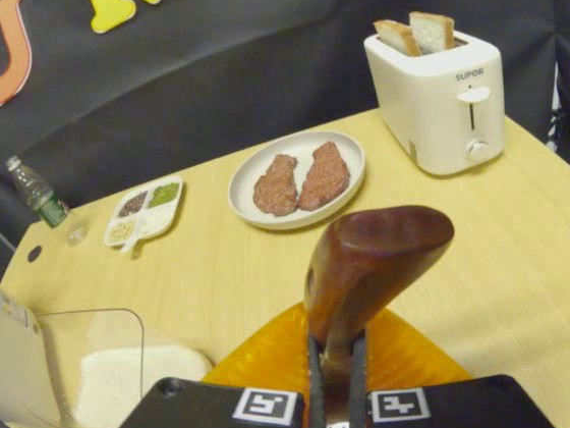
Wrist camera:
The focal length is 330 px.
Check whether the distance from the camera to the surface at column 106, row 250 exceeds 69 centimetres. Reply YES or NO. NO.
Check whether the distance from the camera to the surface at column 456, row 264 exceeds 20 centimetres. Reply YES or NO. YES.
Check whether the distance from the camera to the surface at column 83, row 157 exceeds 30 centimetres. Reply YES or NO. YES.
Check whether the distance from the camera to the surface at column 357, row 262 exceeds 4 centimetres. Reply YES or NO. YES.
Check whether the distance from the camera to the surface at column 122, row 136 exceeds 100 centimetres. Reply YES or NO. NO.
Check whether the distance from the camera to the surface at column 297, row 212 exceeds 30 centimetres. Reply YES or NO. YES.
